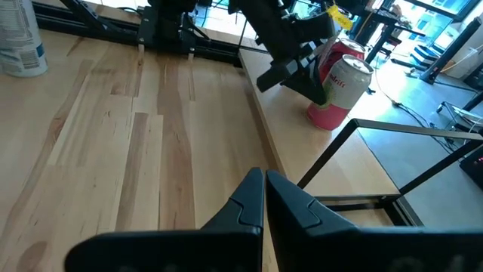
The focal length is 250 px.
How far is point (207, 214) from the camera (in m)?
0.311
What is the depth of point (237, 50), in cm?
62.7
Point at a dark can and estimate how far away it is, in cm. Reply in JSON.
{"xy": [346, 46], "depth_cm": 43.6}
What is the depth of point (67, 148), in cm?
31.6
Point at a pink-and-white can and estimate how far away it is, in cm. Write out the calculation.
Position in the image: (346, 83)
Endpoints: (317, 126), (361, 60)
Span in the image = √((361 - 317)² + (126 - 60)²) = 79 px
Real span ≈ 13.0 cm
Depth = focal length × real span / span in the image = 250 × 13.0 / 79 = 41.1 cm
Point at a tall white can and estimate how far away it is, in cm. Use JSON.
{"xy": [23, 53], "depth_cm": 35.2}
